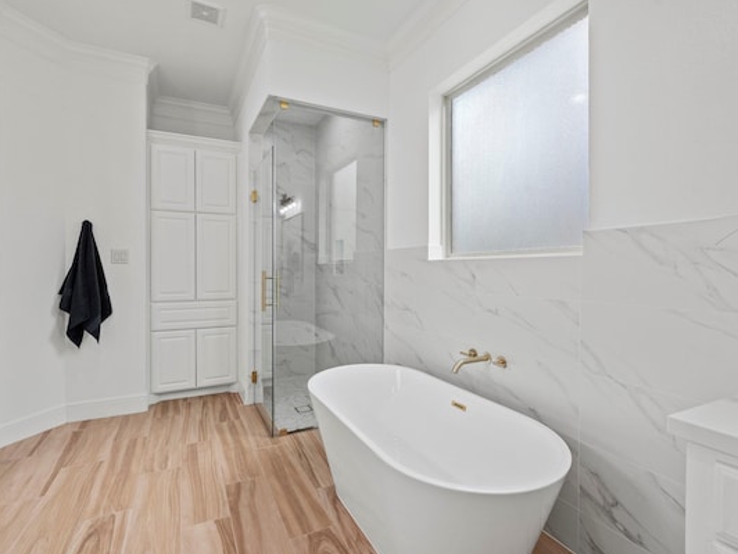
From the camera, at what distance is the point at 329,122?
271 cm

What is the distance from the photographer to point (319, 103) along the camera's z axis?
2.55 m

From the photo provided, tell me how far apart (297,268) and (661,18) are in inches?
87.5

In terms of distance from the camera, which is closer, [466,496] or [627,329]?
[466,496]

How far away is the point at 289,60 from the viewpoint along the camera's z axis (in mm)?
2435

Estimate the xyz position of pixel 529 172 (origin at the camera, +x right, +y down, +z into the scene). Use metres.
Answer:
(0.76, -0.50, 1.87)

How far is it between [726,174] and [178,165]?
332cm

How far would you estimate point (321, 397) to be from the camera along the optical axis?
173 cm

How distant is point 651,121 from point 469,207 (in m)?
1.02

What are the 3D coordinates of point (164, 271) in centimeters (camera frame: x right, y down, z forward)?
(-170, -5, 308)

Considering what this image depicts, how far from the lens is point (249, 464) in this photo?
2.19m

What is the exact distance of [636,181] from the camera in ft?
4.46

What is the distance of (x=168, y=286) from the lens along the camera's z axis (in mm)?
3093

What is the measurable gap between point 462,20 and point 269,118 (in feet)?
4.49

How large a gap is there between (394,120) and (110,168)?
2155mm

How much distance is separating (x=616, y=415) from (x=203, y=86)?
367 centimetres

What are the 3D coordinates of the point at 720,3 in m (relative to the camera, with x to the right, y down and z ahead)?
(1.01, -0.79, 1.15)

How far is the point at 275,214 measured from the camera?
2665mm

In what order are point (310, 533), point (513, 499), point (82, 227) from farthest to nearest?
point (82, 227) > point (310, 533) > point (513, 499)

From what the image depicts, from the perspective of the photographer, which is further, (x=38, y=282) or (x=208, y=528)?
(x=38, y=282)

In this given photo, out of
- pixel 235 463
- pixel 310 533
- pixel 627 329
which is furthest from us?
pixel 235 463

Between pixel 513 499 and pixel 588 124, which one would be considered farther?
pixel 588 124

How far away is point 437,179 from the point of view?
2.42m
